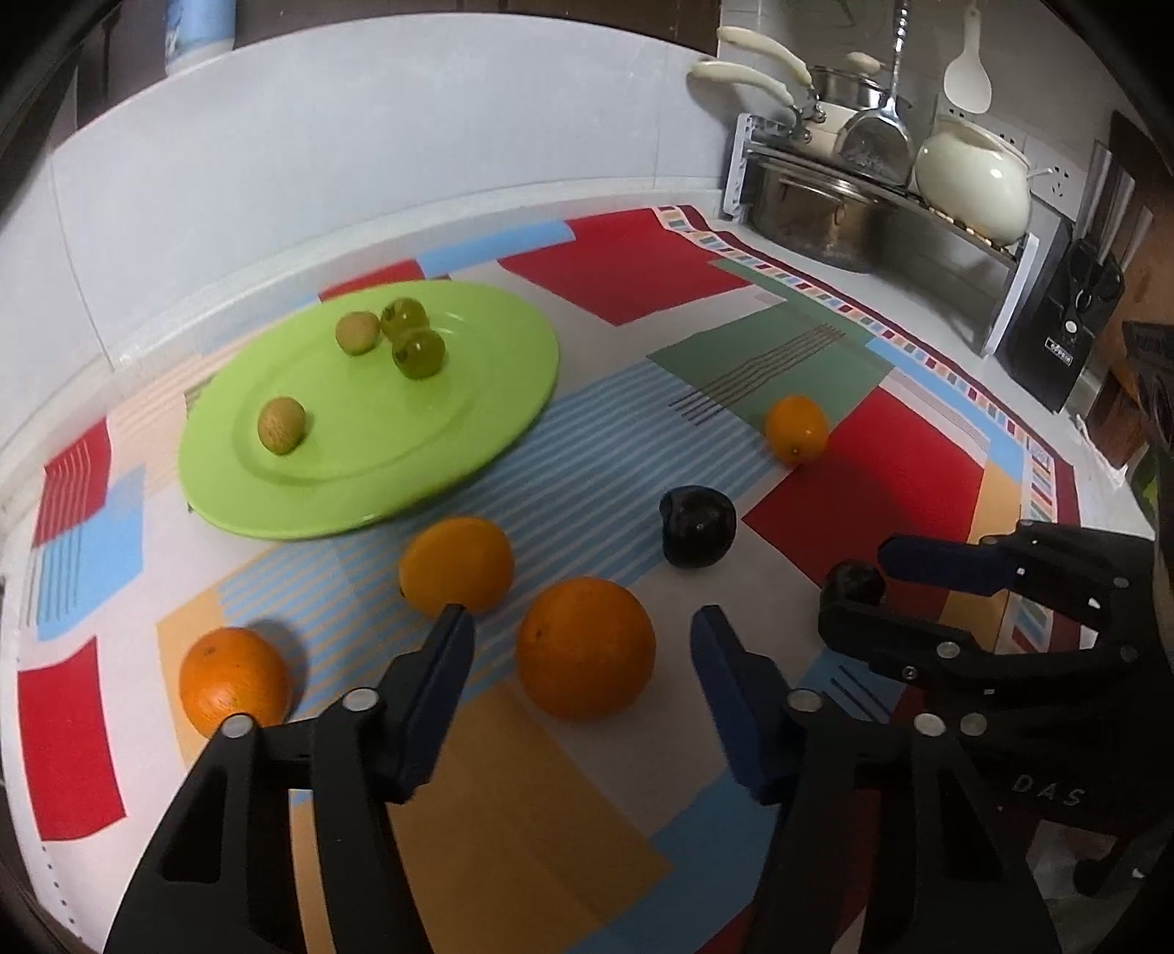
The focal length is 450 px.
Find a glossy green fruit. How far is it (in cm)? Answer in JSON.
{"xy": [417, 352], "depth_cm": 21.0}
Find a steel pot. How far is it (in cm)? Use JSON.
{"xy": [817, 216], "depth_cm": 40.6}
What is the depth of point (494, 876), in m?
0.091
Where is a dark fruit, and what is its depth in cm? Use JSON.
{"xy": [698, 518], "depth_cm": 14.8}
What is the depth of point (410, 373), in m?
0.215
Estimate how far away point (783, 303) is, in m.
0.333
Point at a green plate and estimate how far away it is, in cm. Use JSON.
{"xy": [385, 442], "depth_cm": 19.4}
